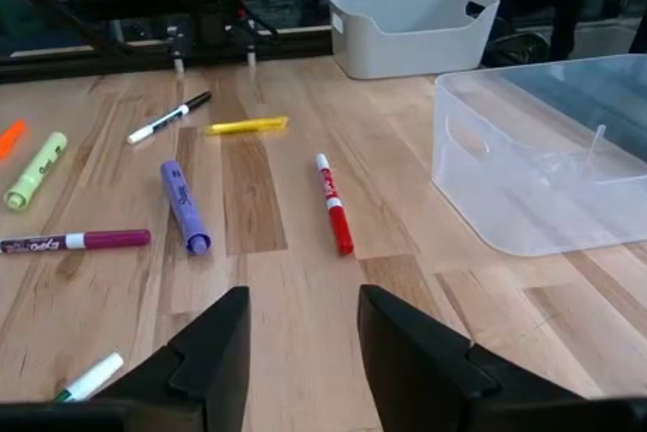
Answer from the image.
(1) If the camera were centred on the green highlighter located at (21, 192) and should pan to centre the purple marker located at (177, 190), which pan direction would be an error, left or right?
A. right
B. left
Solution: B
(2) To grab the green highlighter located at (21, 192) from the side while staying clear of the purple marker located at (177, 190), approach from its left or right side, camera's view?
A. right
B. left
Solution: B
